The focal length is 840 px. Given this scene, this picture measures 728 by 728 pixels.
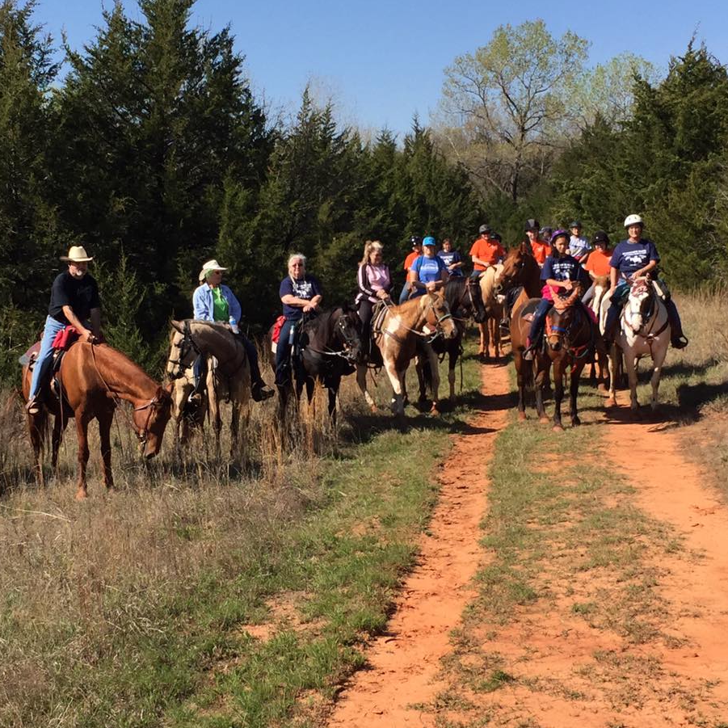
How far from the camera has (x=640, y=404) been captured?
13.7 meters

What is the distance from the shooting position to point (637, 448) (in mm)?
11055

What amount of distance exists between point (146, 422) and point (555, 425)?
621 cm

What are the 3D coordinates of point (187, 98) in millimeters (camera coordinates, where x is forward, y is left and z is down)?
(22492, 4707, -7047)

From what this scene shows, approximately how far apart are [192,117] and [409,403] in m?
11.6

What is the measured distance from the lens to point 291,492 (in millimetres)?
9098

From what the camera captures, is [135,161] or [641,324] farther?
[135,161]

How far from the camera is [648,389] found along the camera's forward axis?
47.9ft

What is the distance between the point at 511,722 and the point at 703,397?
9.87 metres

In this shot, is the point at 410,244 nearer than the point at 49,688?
No

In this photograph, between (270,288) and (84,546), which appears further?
(270,288)

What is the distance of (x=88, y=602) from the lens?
20.0 ft

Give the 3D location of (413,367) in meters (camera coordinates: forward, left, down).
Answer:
(18.84, -1.10, 0.07)

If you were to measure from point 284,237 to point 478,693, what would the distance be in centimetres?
2086

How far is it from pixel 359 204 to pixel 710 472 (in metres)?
21.2

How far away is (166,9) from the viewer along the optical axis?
22198 mm

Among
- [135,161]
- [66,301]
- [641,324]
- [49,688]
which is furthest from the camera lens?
[135,161]

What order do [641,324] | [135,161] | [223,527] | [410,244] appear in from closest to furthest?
1. [223,527]
2. [641,324]
3. [135,161]
4. [410,244]

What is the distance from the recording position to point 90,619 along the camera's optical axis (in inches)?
231

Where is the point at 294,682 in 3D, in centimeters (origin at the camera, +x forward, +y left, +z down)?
(523, 43, 198)

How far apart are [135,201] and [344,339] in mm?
10908

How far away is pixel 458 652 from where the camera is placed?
564 cm

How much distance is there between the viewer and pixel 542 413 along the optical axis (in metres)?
12.9
